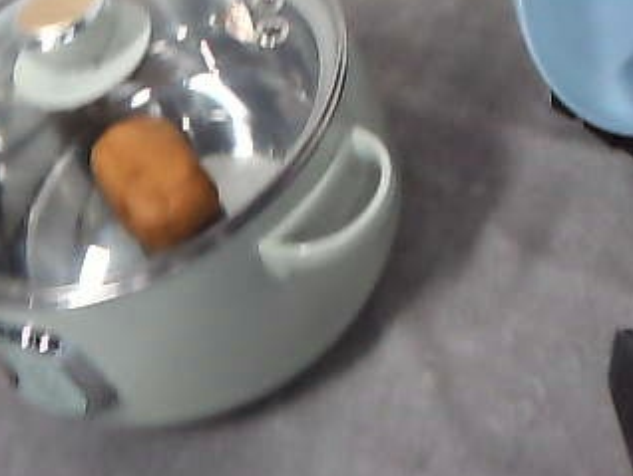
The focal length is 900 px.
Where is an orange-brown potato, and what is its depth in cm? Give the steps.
Location: (150, 178)
Endpoints: (110, 206), (193, 155)
Size in the image = √((193 − 110)² + (206 − 155)²) = 97 px
Physical size ≈ 5.1 cm
Distance = focal length × physical size / size in the image = 900 × 5.1 / 97 = 47.3 cm
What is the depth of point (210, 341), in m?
0.395
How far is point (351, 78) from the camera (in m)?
0.418
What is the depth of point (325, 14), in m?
0.439
